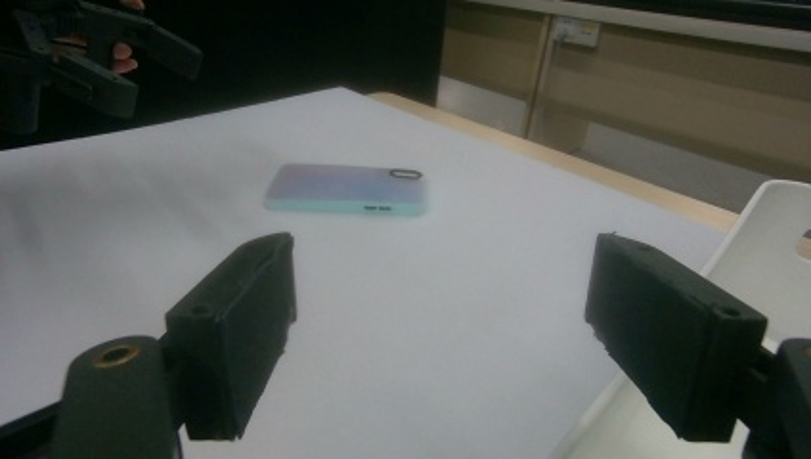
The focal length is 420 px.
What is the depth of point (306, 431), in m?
0.20
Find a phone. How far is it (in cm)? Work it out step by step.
Location: (347, 190)
Endpoints: (271, 186), (425, 193)
Span in pixels = √((425 - 271)² + (193 - 186)²) = 154 px
Physical span ≈ 15.0 cm
Distance = focal length × physical span / span in pixels = 420 × 15.0 / 154 = 40.9 cm
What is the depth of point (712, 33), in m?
1.27
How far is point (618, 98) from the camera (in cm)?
154.8
